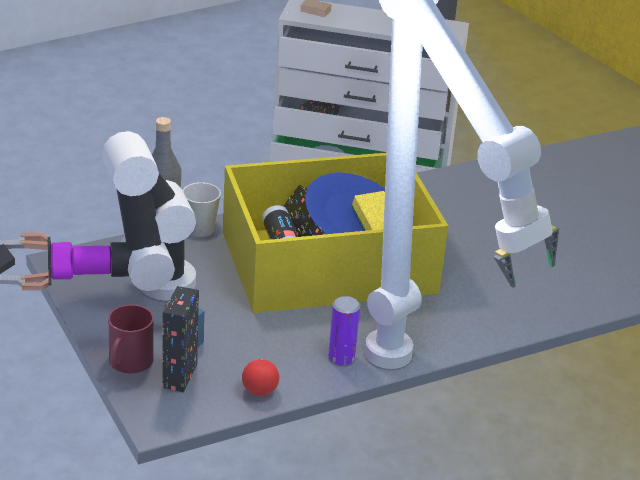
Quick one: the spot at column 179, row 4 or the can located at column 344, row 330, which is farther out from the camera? spot at column 179, row 4
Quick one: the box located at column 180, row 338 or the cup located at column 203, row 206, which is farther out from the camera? cup
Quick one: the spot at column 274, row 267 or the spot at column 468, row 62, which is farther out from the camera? spot at column 274, row 267
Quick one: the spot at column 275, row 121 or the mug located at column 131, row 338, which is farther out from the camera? spot at column 275, row 121
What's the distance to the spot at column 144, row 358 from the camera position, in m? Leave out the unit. 2.73
